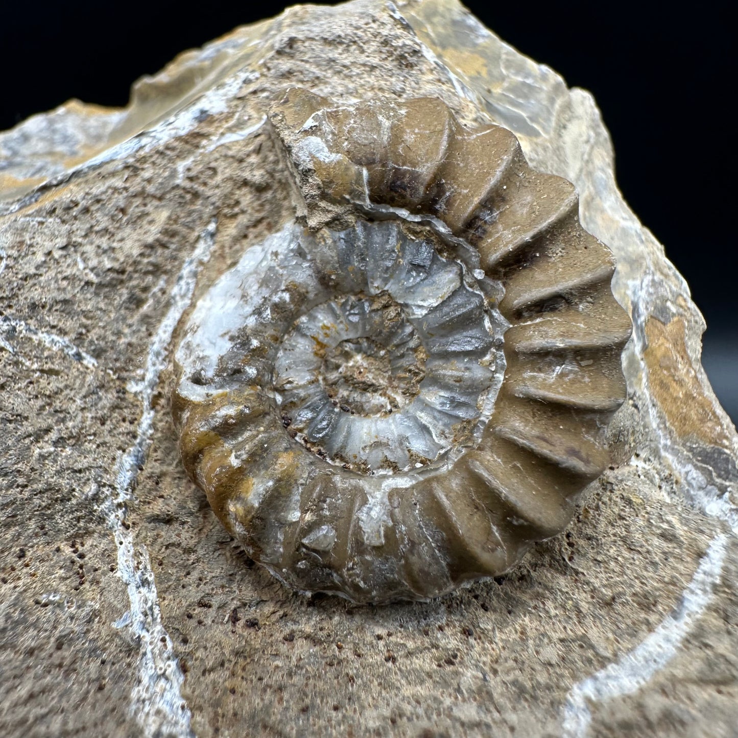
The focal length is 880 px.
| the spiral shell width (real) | 3.1 cm |
